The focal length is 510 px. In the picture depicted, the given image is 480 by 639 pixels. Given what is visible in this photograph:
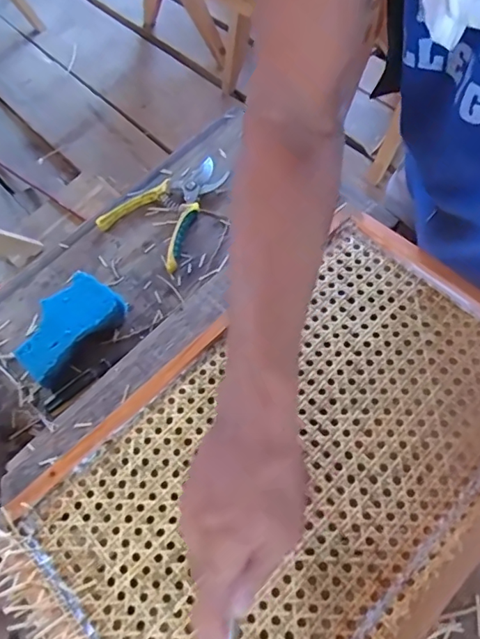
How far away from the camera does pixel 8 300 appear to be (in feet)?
2.269

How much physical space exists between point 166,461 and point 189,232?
0.346 m

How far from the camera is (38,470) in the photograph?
0.515 m

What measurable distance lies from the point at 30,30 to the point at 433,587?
2.717 metres

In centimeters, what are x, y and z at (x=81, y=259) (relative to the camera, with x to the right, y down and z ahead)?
(-21.9, -8.5, 72.0)

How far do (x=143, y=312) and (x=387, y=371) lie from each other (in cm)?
33.0

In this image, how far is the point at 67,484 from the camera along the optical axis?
1.579 feet

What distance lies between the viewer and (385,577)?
1.356 feet

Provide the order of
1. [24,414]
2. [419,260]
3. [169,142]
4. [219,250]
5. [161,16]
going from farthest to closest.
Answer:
[161,16] > [169,142] > [219,250] > [24,414] > [419,260]

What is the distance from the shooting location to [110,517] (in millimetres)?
464

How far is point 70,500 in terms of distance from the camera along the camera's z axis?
474 mm

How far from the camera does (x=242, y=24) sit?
5.921ft

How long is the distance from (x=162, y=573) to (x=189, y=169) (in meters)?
0.547

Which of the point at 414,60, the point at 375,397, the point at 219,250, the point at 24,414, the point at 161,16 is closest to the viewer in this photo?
the point at 414,60

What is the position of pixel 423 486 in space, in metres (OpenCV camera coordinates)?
(0.156, 0.141, 0.438)

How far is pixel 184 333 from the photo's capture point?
56.7cm

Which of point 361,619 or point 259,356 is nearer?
point 259,356

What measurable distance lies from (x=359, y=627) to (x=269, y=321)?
0.810ft

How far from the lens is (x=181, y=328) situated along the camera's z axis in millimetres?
570

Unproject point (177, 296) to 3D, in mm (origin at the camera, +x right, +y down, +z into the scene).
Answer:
(-82, -31, 685)

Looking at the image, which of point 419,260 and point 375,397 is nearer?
point 375,397

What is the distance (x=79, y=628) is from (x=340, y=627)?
0.203 meters

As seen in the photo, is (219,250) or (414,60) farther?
(219,250)
